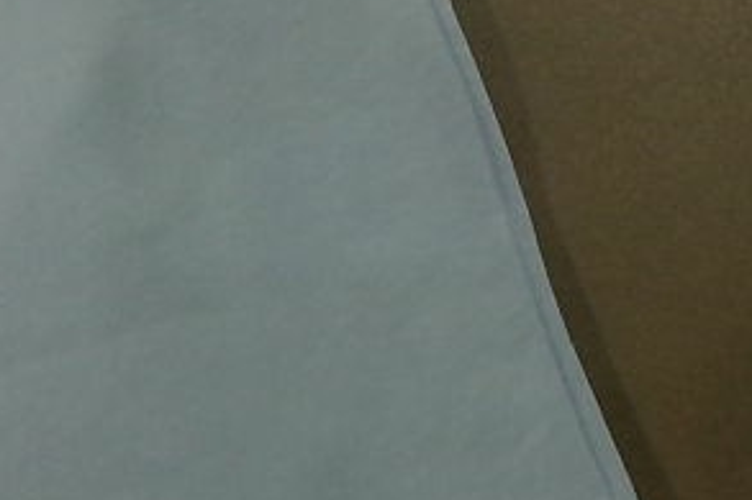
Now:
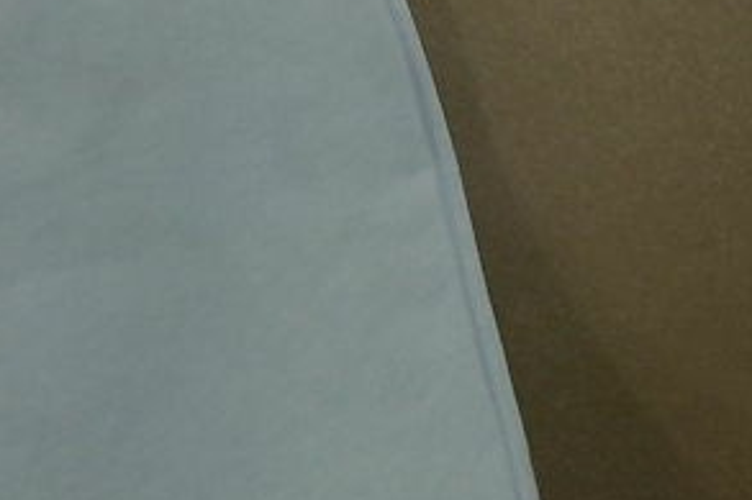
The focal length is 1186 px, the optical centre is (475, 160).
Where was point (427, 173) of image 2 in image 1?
[494, 210]
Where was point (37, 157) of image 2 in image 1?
[134, 214]
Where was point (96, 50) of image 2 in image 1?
[181, 108]
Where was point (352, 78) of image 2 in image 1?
[419, 121]
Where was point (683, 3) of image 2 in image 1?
[735, 27]
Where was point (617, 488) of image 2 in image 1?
out of view
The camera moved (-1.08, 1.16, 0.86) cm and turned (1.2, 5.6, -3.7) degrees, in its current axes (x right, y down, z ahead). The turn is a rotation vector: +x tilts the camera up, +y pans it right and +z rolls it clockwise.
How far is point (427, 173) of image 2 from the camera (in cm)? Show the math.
In image 1: (494, 210)
Lens distortion: small
With the camera's turn undone = (494, 210) rotated by (-1.2, -5.6, 3.7) degrees = (374, 232)
Parallax in y = 232 - 173 = 59 px
Pixels from centre = 232 - 160 = 72 px
Depth = (focal length * move down - pixels from centre * move ahead) / parallax = (1186 * 1.16 - 72 * 0.86) / 59 = (1375.76 - 61.92) / 59 = 1313.84 / 59 = 22.3 cm
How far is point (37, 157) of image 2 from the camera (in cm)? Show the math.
In image 1: (134, 214)
Lens distortion: small
With the camera's turn undone = (134, 214) rotated by (-1.2, -5.6, 3.7) degrees = (0, 214)
Parallax in y = 214 - 157 = 57 px
Pixels from centre = 214 - 160 = 54 px
Depth = (focal length * move down - pixels from centre * move ahead) / parallax = (1186 * 1.16 - 54 * 0.86) / 57 = (1375.76 - 46.44) / 57 = 1329.32 / 57 = 23.3 cm
